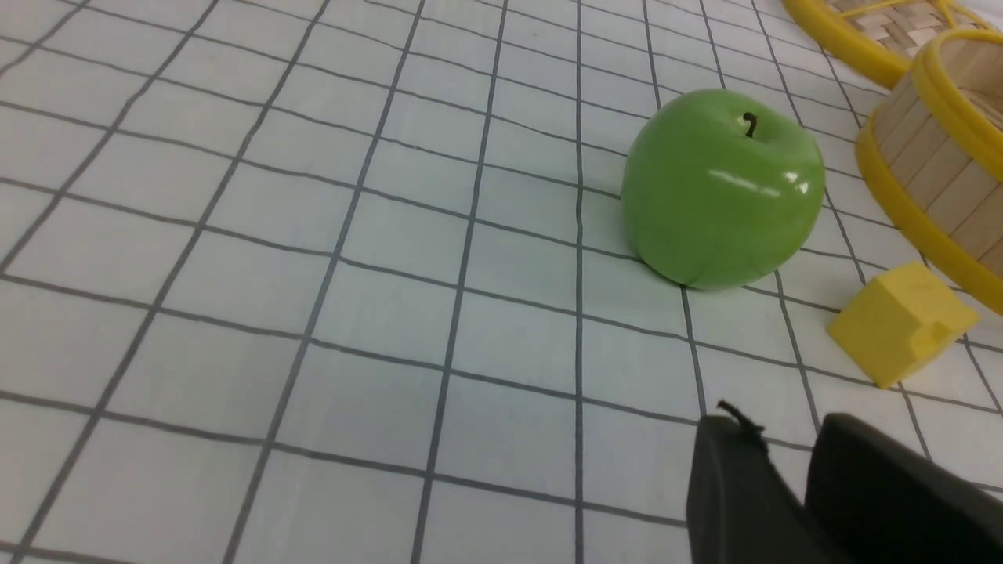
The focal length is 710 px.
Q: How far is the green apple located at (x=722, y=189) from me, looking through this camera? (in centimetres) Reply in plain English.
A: About 26.3 cm from the camera.
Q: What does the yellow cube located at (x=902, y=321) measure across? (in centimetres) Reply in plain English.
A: 4.8 cm, roughly.
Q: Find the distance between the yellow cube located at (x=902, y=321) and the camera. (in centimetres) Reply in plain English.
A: Roughly 28.6 cm.
